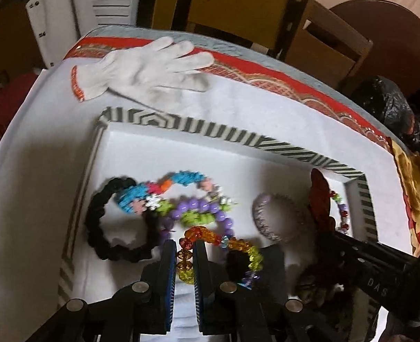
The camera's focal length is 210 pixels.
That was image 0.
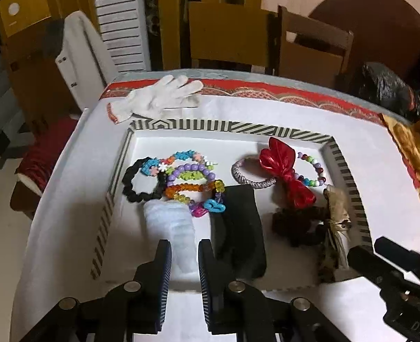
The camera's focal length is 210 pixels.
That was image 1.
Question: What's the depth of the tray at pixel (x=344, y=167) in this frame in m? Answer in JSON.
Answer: {"result_m": 0.286}

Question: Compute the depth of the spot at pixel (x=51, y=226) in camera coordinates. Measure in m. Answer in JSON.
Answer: {"result_m": 0.221}

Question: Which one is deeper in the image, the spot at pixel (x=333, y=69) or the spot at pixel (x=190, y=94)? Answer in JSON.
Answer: {"result": "spot at pixel (x=333, y=69)"}

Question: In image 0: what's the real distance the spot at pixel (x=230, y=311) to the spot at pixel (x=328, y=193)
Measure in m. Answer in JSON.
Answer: {"result_m": 0.188}

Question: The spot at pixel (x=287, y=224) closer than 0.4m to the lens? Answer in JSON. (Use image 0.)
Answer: {"result": true}

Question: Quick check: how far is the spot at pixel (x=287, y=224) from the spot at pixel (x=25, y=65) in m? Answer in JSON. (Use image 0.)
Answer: {"result_m": 0.953}

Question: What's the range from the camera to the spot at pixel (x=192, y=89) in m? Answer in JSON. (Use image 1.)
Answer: {"result_m": 0.415}

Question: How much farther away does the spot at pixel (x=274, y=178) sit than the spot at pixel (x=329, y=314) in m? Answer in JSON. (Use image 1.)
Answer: {"result_m": 0.109}

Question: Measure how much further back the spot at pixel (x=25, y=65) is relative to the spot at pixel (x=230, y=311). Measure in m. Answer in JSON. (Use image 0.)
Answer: {"result_m": 0.435}

